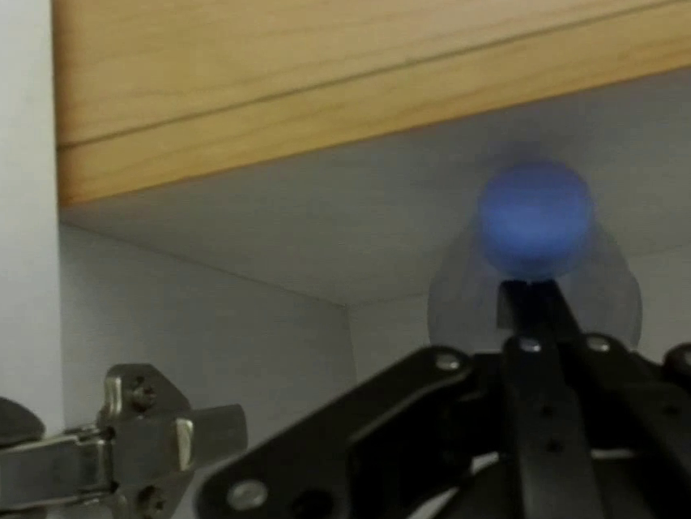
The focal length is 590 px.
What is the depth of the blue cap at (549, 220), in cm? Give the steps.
Actual span ~ 3.2 cm
Edges: (480, 224), (593, 218)
Span in the image = sqrt((593 - 480)**2 + (224 - 218)**2) = 113 px
Depth = focal length * actual span / span in the image = 590 * 3.2 / 113 = 16.7 cm
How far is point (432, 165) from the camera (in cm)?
17.0
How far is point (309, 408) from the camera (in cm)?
32.5
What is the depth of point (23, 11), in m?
0.155
